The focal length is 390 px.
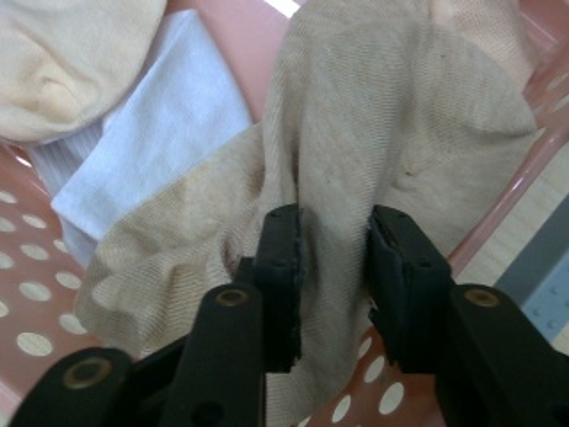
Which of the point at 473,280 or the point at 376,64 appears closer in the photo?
the point at 376,64

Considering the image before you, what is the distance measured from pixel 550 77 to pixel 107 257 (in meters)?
0.171

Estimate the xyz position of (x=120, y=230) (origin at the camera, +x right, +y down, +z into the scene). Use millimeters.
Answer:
(-55, 6, 131)

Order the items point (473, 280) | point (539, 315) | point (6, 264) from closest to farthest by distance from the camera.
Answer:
point (539, 315) < point (6, 264) < point (473, 280)

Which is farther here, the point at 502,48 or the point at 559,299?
the point at 502,48

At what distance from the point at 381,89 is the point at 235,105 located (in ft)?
0.254

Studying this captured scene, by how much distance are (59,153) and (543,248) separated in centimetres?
17.0

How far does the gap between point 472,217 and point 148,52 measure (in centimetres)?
12.6

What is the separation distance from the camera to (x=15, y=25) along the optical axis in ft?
0.484

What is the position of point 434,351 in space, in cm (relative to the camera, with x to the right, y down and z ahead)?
(2.9, 2.7, 7.4)

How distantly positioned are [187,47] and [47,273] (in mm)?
95

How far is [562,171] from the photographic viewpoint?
16.1 cm

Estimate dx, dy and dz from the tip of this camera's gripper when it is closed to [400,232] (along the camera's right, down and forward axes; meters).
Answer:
(0.013, -0.002, -0.027)

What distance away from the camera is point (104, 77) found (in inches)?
5.57

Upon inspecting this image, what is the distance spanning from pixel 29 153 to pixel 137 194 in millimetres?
61

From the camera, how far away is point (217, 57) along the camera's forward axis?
6.18 inches

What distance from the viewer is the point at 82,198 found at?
13.1cm

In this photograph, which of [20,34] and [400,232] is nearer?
[400,232]

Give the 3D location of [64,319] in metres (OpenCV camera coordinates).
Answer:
(-0.062, 0.030, 0.112)

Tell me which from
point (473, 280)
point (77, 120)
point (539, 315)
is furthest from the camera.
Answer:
point (473, 280)

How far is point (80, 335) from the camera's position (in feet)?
0.356

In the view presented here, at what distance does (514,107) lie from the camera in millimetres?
96

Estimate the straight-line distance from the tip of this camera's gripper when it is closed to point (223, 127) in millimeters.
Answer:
71

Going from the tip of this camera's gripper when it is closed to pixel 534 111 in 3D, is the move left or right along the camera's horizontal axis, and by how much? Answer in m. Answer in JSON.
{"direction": "right", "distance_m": 0.079}

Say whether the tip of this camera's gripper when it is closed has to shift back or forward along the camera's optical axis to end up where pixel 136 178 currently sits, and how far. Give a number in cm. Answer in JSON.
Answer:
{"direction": "forward", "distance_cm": 2.7}

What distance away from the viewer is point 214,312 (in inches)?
2.50

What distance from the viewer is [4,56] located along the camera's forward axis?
0.148m
